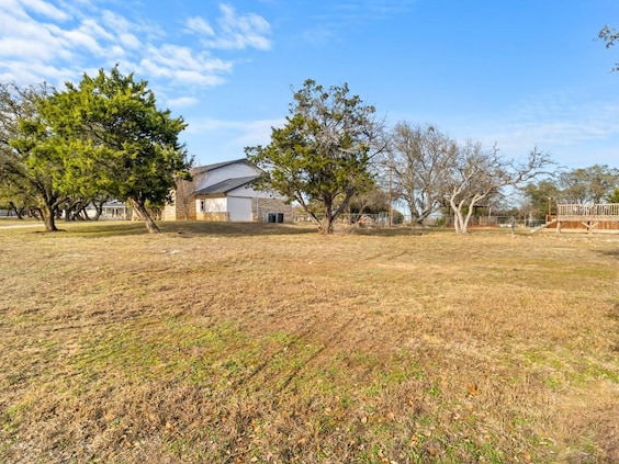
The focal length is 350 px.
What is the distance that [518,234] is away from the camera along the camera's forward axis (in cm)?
2259

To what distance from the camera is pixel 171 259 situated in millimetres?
8879

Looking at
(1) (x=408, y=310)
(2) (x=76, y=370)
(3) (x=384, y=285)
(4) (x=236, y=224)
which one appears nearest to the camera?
(2) (x=76, y=370)

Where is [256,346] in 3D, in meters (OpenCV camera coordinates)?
(-0.55, 1.17, 3.64)

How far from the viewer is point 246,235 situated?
17.1 meters

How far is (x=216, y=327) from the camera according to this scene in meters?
4.15

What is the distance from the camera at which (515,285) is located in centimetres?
679

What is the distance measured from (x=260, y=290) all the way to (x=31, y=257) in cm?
659

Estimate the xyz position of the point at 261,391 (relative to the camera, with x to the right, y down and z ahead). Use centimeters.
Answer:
(-38, 125, 278)

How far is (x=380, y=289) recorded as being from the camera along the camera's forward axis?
6.34 m

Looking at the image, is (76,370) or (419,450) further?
(76,370)

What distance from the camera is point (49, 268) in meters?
7.28

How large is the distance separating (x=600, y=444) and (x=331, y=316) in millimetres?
2850

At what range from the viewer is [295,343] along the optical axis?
12.3ft

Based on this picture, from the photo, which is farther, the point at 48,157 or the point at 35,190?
the point at 35,190

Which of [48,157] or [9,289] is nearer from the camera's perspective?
[9,289]

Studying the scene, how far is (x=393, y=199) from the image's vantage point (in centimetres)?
3281

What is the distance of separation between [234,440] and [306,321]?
7.49ft

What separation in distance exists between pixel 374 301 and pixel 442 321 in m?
1.18

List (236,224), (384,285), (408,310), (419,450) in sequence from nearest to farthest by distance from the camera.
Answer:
(419,450), (408,310), (384,285), (236,224)

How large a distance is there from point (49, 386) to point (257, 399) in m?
1.65

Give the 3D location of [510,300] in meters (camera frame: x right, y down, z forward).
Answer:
(3.13, 1.06, 5.65)

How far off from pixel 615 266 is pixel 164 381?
1121cm
